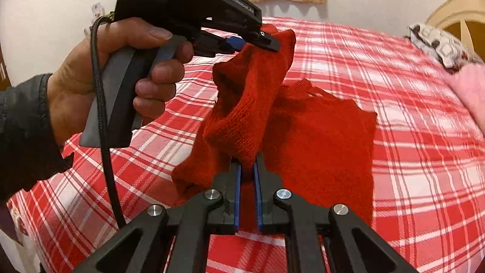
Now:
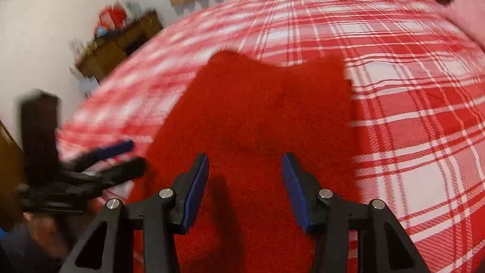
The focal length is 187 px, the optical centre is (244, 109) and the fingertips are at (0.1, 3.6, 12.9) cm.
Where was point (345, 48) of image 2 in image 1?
[371, 92]
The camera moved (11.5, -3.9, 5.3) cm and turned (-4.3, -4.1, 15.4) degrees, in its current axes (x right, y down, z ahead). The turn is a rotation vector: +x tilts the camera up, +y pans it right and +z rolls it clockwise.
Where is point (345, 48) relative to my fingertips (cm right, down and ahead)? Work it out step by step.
In image 1: (371, 92)
Lens distortion: too large to triangulate
Depth by eye ≈ 26.3 cm
Right of the camera ≈ 16.7 cm
Down from the camera ≈ -10.0 cm
From the fingertips = (right, down, depth) - fingertips = (16.7, -10.0, 26.3) - (0.1, 3.6, 12.9) = (16.6, -13.6, 13.4) cm
Would closing now pinch that exact spot? no
